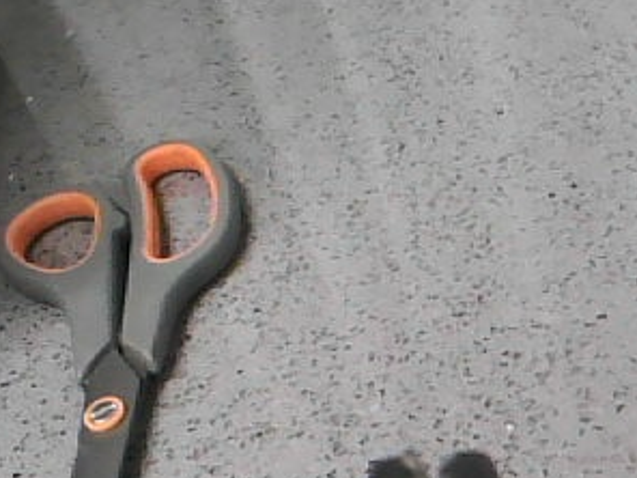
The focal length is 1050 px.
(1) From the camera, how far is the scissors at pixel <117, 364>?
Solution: Maybe 293 millimeters.
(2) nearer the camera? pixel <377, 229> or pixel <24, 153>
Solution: Pixel <377, 229>.
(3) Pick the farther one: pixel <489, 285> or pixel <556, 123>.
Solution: Pixel <556, 123> is the more distant one.
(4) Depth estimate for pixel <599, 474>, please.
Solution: It's roughly 235 millimeters from the lens.
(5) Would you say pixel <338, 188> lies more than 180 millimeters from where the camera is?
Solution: yes
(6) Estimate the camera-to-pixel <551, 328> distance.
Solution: That's 273 millimeters.
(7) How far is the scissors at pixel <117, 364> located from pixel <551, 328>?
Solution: roughly 118 millimeters
